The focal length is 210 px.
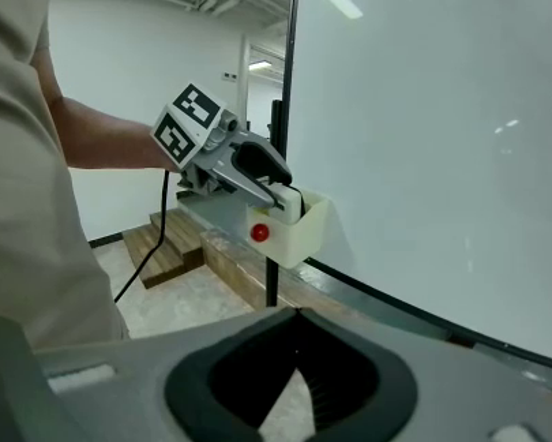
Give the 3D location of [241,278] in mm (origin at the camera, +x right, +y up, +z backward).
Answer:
(-218, -367, -1286)

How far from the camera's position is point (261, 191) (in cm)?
27.9

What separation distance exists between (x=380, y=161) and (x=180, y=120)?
10.77 inches

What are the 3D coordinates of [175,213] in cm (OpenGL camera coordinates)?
(-109.9, 7.1, -214.6)

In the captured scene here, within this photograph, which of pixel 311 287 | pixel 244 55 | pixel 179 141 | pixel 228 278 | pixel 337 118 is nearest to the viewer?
pixel 179 141

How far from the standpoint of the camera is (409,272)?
0.281 m

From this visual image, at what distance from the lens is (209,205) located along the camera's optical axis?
219.2cm

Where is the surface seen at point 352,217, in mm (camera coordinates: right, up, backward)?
(129, 5, -331)

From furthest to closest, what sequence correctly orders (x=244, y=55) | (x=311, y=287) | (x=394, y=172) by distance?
1. (x=244, y=55)
2. (x=311, y=287)
3. (x=394, y=172)

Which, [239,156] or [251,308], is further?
[251,308]

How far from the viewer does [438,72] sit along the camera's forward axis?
177mm

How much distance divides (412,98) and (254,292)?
1216 mm

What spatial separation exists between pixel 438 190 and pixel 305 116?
251mm

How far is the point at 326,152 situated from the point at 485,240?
0.916 ft

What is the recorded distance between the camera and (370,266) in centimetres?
33.0

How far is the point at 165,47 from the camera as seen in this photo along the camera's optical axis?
1.579 metres

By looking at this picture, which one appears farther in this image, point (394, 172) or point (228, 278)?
point (228, 278)

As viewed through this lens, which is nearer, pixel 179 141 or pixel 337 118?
pixel 179 141

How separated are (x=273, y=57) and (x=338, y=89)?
10.687 feet

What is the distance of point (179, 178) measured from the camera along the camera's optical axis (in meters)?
2.229

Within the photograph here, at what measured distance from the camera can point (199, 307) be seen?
4.230 feet

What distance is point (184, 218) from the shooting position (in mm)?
2027

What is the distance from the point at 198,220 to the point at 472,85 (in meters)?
2.064
